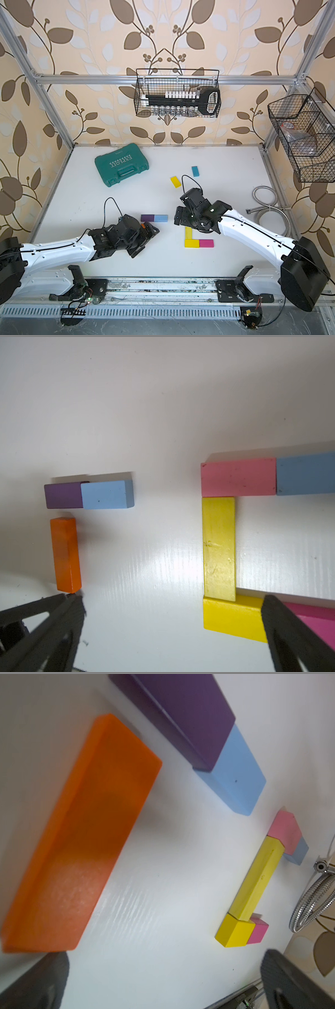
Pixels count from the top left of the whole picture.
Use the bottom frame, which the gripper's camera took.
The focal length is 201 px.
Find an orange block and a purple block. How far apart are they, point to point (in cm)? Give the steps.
Orange block: at (79, 835), depth ≈ 7.7 cm
Purple block: at (177, 706), depth ≈ 8.2 cm
Offset in the image plane ≈ 6.2 cm
Depth offset = 8.2 - 7.7 = 0.5 cm
Straight-line distance = sqrt(offset in the image plane^2 + depth offset^2) = sqrt(6.2^2 + 0.5^2) = 6.2 cm
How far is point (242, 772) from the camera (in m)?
0.125
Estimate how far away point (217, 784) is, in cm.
11.9
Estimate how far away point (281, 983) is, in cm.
8.0
